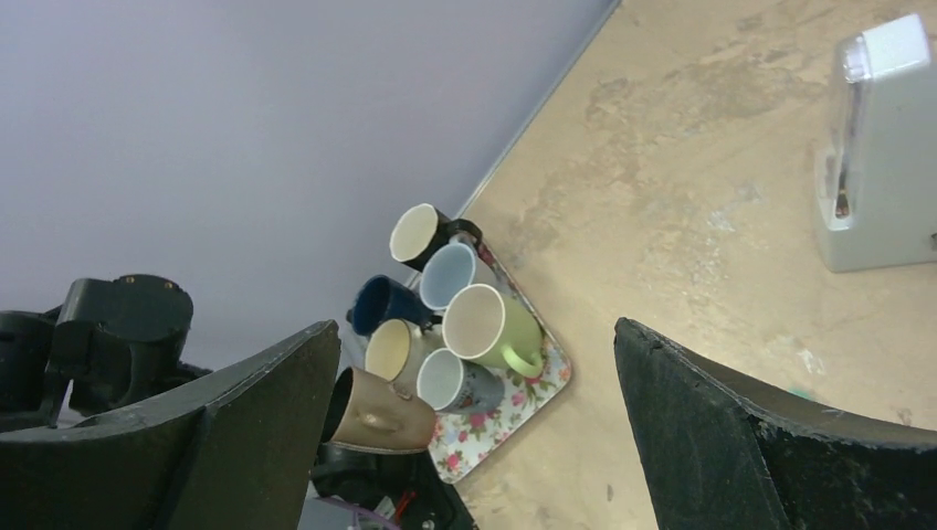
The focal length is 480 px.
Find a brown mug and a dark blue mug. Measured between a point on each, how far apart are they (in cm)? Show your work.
Brown mug: pixel (379, 419), depth ≈ 37.9 cm
Dark blue mug: pixel (385, 300), depth ≈ 67.5 cm
Difference in the image plane ≈ 9.2 cm
Depth difference = 67.5 - 37.9 = 29.6 cm
Distance = √(difference in the image plane² + depth difference²) = √(9.2² + 29.6²) = 31.0 cm
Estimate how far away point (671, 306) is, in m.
0.48
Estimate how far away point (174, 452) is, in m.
0.07
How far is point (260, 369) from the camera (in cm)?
10.0
